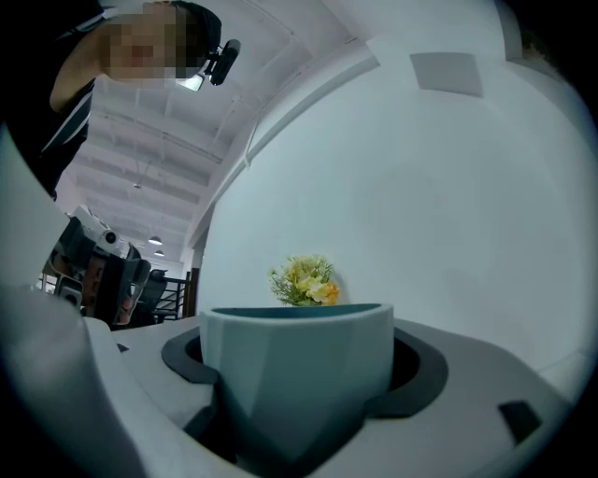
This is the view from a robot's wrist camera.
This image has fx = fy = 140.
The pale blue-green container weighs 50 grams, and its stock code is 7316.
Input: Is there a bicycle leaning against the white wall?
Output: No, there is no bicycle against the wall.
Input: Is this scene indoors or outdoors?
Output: Indoors
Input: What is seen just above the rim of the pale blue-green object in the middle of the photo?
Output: Yellow and orange flowers
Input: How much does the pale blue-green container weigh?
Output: The pale blue-green container weighs 50 grams.
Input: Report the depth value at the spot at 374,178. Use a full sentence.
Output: The camera is separated from the spot at 374,178 by 0.355 metres.
